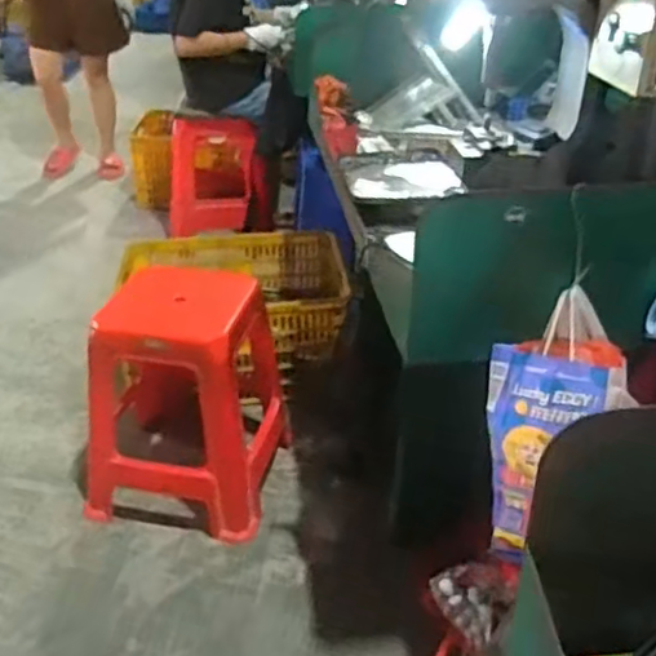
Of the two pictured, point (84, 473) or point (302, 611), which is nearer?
point (302, 611)

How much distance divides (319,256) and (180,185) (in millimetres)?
812

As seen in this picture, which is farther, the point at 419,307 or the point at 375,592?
the point at 375,592

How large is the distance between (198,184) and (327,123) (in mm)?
1027

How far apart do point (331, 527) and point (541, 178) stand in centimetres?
88.2

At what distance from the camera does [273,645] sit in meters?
1.454

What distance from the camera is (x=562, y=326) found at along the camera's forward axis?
100.6 cm

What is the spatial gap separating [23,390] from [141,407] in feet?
1.252

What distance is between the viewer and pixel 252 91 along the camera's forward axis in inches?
102.21

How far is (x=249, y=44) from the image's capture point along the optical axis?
8.086 ft

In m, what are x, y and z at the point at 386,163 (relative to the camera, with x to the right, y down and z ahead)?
(0.117, -0.327, 1.547)

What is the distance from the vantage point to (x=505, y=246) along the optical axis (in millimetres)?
980

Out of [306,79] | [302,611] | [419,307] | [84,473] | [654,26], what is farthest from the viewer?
[306,79]

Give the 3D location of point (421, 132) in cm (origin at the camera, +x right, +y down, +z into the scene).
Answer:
(22.4, -46.7, 185.8)

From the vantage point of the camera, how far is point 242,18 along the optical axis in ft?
8.101

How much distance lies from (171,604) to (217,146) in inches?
66.60

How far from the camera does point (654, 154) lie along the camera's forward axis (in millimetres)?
1555

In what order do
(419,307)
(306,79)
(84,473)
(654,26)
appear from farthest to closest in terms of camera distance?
(306,79) > (84,473) > (654,26) > (419,307)

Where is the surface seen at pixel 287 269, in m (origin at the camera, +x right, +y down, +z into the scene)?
(-0.120, -0.174, 2.319)

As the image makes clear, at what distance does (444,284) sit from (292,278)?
1363mm

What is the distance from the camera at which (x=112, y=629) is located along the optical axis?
1465mm

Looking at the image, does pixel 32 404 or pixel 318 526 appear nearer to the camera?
pixel 318 526

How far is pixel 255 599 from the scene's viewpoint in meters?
1.530
